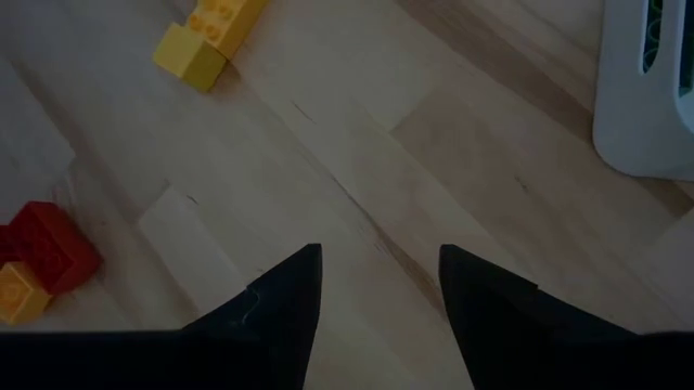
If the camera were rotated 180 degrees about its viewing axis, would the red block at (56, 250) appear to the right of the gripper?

Yes.

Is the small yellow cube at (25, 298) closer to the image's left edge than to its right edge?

Yes.

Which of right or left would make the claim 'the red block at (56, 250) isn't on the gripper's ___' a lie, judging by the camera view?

Left.

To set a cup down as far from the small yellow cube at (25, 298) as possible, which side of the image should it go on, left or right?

Right.

